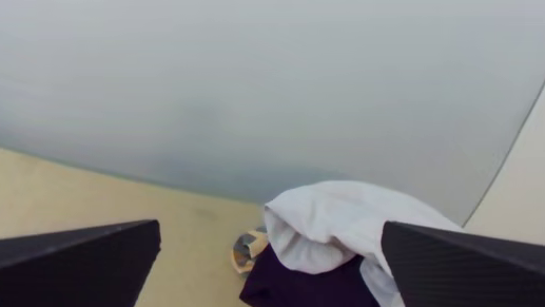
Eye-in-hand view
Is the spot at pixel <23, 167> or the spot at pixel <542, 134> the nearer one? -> spot at pixel <23, 167>
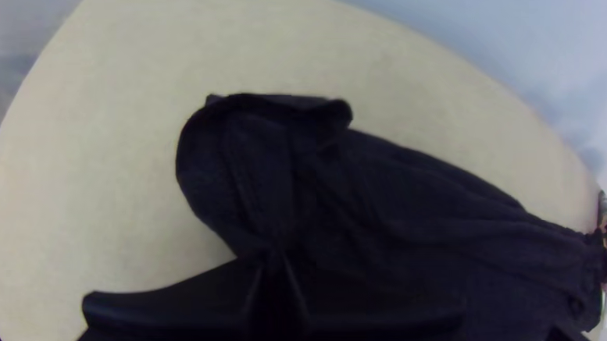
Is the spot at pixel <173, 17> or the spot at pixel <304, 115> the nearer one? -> spot at pixel <304, 115>
